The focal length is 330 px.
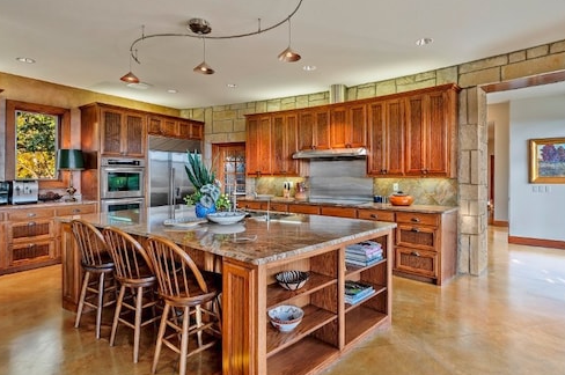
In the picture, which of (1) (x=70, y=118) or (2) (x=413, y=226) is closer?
(2) (x=413, y=226)

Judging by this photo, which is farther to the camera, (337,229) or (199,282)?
(337,229)

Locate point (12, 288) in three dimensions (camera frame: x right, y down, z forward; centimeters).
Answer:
(-309, 116, 404)

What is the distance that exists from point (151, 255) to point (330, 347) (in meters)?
1.38

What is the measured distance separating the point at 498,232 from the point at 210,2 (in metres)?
7.36

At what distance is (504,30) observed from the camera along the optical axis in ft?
10.4

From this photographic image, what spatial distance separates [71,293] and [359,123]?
4069 millimetres

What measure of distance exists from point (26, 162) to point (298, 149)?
13.7 feet

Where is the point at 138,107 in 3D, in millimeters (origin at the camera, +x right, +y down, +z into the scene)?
(-2813, -1586, 6697)

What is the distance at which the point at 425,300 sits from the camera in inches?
134

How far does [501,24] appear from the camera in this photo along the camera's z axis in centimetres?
306

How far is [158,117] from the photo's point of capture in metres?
6.32

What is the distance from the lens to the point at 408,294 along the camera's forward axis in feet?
11.8

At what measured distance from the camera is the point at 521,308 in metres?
3.12

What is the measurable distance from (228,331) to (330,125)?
12.9ft

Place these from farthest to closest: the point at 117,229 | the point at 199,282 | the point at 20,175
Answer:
the point at 20,175
the point at 117,229
the point at 199,282

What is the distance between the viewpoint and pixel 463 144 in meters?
4.20

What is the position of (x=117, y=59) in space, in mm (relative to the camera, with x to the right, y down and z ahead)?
(-2076, -1624, 4323)

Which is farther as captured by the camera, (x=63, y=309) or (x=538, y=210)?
(x=538, y=210)

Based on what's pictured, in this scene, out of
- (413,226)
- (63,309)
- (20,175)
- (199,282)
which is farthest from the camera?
(20,175)

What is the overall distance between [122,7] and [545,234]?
730 cm

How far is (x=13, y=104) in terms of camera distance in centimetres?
510

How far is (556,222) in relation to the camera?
224 inches
